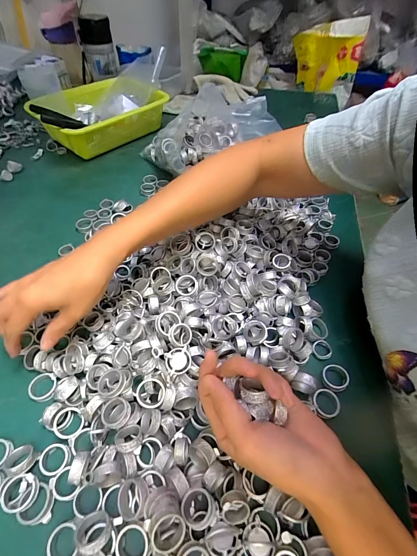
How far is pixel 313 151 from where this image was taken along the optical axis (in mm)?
278

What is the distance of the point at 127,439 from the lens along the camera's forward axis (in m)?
0.261

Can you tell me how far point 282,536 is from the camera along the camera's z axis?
222 millimetres

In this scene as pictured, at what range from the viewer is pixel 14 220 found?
0.464 metres

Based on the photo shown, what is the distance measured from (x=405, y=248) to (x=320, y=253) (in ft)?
0.533

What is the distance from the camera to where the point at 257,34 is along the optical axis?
155.4cm

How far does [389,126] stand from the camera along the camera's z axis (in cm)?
23.7

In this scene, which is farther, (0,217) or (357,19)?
(357,19)

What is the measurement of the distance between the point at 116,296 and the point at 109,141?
0.431 meters

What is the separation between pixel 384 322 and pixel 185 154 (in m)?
0.387

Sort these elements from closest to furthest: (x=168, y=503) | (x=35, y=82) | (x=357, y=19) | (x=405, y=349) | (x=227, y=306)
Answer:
(x=168, y=503) → (x=405, y=349) → (x=227, y=306) → (x=35, y=82) → (x=357, y=19)

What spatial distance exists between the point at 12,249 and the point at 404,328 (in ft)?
1.692

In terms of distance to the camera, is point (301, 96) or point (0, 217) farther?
point (301, 96)

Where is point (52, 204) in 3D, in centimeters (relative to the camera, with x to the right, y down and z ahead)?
(-27.8, -13.1, 49.1)

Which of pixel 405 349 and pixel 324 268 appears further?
pixel 324 268

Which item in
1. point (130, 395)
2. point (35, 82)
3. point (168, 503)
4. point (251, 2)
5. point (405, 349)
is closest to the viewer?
point (168, 503)

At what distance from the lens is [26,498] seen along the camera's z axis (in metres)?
0.233

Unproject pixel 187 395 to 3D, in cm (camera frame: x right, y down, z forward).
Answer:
(-2.0, 11.3, 26.6)

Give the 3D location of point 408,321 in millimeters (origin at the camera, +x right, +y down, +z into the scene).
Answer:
(183, 39, 252)

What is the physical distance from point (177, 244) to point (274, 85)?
1.563 metres

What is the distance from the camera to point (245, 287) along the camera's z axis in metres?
0.323

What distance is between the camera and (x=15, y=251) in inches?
16.46

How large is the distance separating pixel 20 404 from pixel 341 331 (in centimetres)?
37.7
